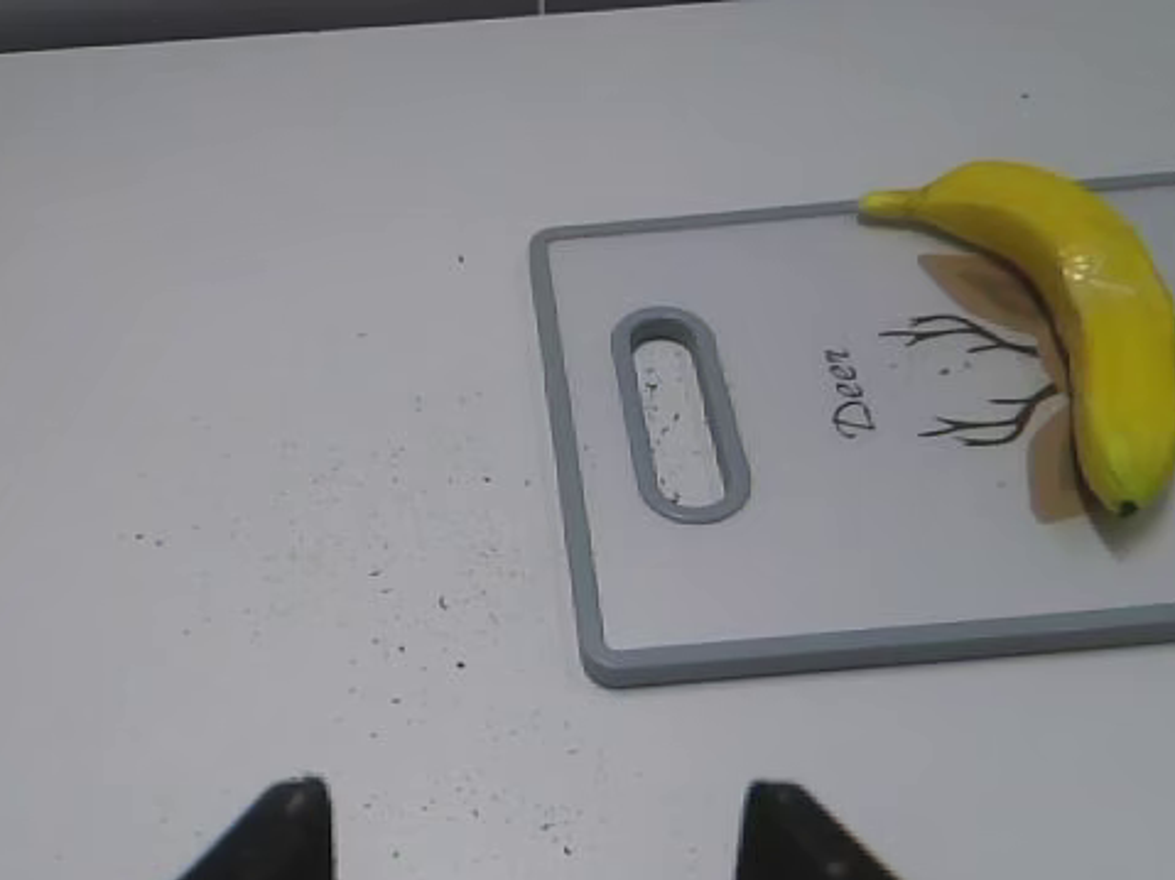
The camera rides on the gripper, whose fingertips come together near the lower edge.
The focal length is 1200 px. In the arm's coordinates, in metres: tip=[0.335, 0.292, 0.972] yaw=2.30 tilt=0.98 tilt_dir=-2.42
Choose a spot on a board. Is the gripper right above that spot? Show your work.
Board: at (800, 565)
Where the gripper would land: below the picture
Error right in the picture ≈ 0.097 m
Error up in the picture ≈ 0.190 m
Picture right, in the arm's axes = (cos(yaw), sin(yaw)) = (cos(2.30), sin(2.30)) = (-0.666, 0.746)
Picture up, in the arm's axes = (-sin(yaw), cos(yaw)) = (-0.746, -0.666)
Move = error right * picture right + error up * picture up = 0.097 * (-0.666, 0.746) + 0.190 * (-0.746, -0.666) = (-0.206, -0.054) m
New position = tip + move = (0.335, 0.292) + (-0.206, -0.054) = (0.129, 0.238) m
Distance to move = sqrt((-0.206)^2 + (-0.054)^2) = 0.213 m
Lined up (within 0.02 m)? 0.213 >= 0.02, so no
